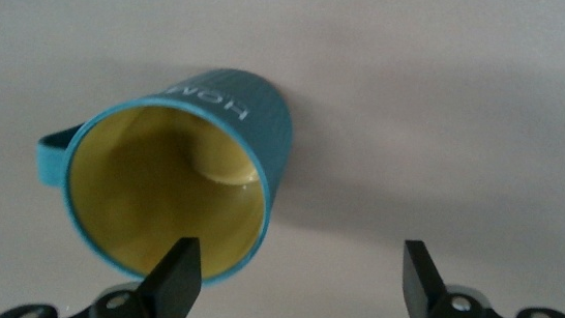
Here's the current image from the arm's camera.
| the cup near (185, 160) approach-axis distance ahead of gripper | 9.2 centimetres |
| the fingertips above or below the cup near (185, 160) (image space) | below |
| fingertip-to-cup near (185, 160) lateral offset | 8.1 centimetres to the left |
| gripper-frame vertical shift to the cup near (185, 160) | 1.6 centimetres up |
